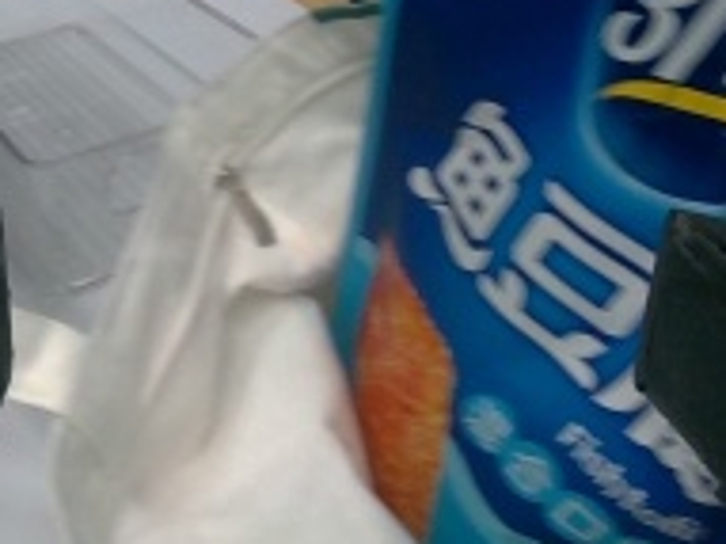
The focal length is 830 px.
**Question:** Give the depth of the tray located at [28, 85] relative to the camera.
(A) 0.320 m (B) 0.503 m
**Answer:** (B)

**Question:** Who's closer to the camera, the spot at pixel [51, 310] or the spot at pixel [708, 58]?
(A) the spot at pixel [51, 310] (B) the spot at pixel [708, 58]
**Answer:** (B)

**Question:** How far does the camera sit from the spot at pixel [708, 256]?
(A) 0.146 m (B) 0.056 m (C) 0.091 m
**Answer:** (C)

**Question:** Depth reading at the spot at pixel [454, 226]?
(A) 0.235 m (B) 0.112 m
**Answer:** (A)

**Question:** I want the one farther from the camera, the spot at pixel [556, 43] or the spot at pixel [317, 180].
(A) the spot at pixel [317, 180] (B) the spot at pixel [556, 43]
**Answer:** (A)

**Question:** Please tell me the depth of the spot at pixel [85, 176] as seen from the camera.
(A) 0.199 m (B) 0.330 m
**Answer:** (B)

